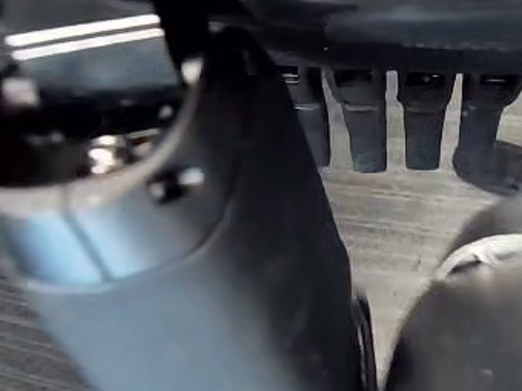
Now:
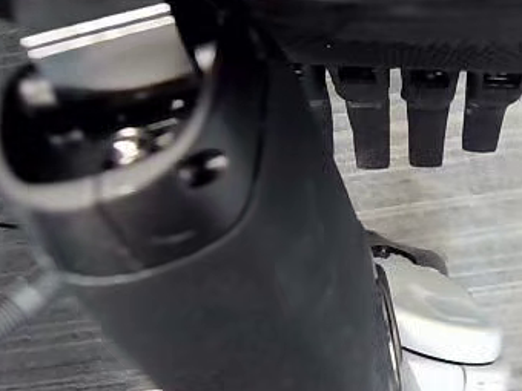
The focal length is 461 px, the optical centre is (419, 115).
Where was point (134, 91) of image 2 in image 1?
moved
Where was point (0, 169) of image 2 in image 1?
on the gripper
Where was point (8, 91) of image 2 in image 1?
on the gripper
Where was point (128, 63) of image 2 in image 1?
moved
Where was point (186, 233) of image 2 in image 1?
on the gripper
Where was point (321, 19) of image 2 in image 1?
on the gripper
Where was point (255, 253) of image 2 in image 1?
on the gripper
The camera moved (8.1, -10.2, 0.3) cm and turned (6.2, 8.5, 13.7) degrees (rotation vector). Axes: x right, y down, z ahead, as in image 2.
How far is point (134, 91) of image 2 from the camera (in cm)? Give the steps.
In image 1: it moved, so can't triangulate
Depth ≈ 5.5 cm
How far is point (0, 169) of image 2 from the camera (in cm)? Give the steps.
In image 1: it moves with the camera, so can't triangulate
Depth ≈ 5.1 cm
